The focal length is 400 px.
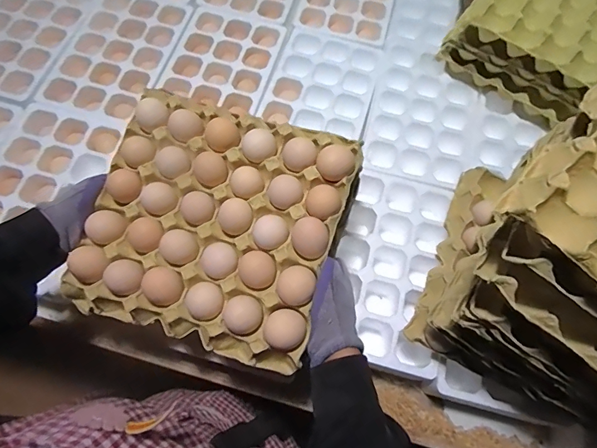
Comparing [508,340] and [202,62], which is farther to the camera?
[202,62]

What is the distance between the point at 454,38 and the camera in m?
0.69

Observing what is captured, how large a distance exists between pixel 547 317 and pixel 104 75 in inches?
30.20

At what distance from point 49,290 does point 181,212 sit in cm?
26.7

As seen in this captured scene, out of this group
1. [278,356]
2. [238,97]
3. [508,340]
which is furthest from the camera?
[238,97]

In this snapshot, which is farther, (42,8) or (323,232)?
(42,8)

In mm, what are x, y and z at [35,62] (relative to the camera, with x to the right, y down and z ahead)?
(-482, -296, 734)

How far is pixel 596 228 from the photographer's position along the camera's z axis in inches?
12.39

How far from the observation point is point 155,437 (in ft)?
1.01

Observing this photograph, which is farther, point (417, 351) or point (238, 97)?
point (238, 97)

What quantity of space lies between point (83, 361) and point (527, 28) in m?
0.88

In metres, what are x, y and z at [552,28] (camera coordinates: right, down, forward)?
(0.407, -0.314, 0.642)

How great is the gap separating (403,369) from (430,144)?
1.239 ft

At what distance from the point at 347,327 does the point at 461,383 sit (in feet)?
0.98

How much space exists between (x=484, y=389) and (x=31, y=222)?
0.60 metres

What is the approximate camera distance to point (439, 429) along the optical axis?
0.59 metres

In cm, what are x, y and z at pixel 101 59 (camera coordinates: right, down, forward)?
(-36.2, -30.2, 73.6)

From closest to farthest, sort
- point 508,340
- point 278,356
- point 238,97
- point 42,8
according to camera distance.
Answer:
1. point 508,340
2. point 278,356
3. point 238,97
4. point 42,8

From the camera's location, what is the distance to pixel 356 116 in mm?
710

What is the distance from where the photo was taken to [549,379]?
40.6cm

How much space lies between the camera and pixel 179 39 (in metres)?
0.76

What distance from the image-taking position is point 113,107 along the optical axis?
2.304ft

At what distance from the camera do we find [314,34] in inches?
30.82
